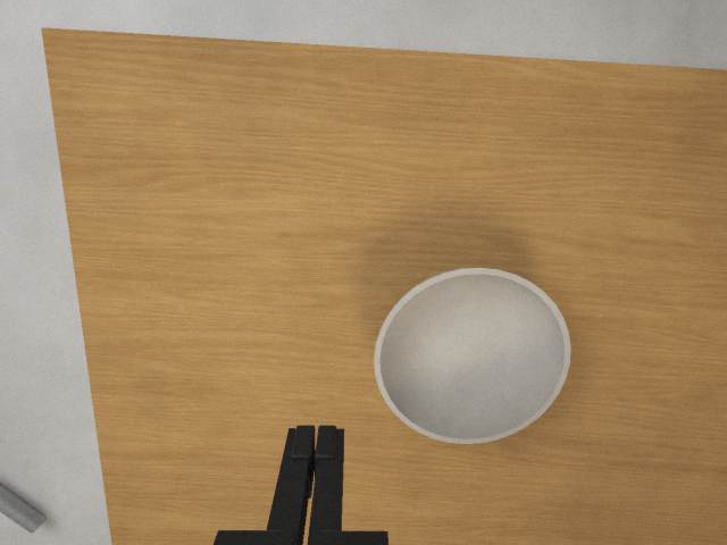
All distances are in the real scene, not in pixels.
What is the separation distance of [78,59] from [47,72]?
0.018 meters

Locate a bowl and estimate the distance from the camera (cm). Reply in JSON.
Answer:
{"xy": [471, 355], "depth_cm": 24.4}

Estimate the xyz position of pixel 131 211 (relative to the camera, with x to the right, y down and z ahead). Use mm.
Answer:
(-123, -32, 229)

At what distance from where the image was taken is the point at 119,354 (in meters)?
0.253

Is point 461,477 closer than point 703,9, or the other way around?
point 703,9

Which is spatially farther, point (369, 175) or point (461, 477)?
point (461, 477)

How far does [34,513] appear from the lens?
28.2cm

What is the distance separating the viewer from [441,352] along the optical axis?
244mm

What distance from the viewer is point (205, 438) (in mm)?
269

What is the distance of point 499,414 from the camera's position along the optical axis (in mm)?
237

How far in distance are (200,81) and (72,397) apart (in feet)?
0.667

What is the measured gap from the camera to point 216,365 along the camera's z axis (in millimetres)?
254

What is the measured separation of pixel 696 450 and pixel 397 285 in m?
0.212

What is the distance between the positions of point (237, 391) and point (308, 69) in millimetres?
183

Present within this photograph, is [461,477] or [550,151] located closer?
[550,151]

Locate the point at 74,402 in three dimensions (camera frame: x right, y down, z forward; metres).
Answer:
(-0.177, 0.080, 0.264)

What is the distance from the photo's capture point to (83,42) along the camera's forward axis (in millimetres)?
206

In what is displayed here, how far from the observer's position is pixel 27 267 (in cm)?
24.0
